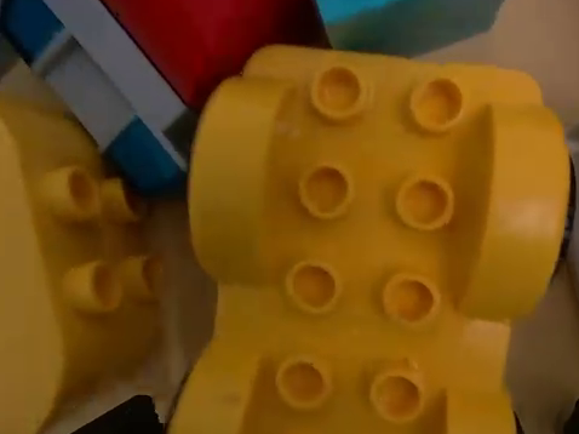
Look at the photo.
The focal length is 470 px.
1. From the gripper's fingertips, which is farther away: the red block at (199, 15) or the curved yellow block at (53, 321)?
red block
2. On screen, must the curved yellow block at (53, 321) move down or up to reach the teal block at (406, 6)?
up
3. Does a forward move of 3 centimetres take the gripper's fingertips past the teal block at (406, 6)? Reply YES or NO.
YES
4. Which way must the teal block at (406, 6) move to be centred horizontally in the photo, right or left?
left
